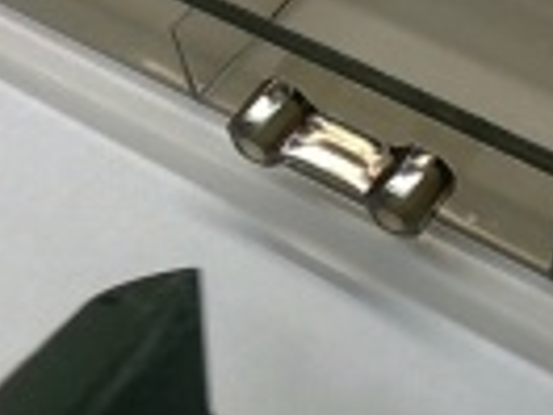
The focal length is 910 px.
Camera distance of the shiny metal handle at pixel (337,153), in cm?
13.8 cm.

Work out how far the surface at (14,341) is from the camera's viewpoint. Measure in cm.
14.7 cm.

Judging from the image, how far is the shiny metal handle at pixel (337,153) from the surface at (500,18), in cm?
5.6 cm.

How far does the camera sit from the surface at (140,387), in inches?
2.9 in.

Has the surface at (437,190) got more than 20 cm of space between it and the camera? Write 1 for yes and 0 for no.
0

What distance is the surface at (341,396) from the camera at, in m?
0.134 m.

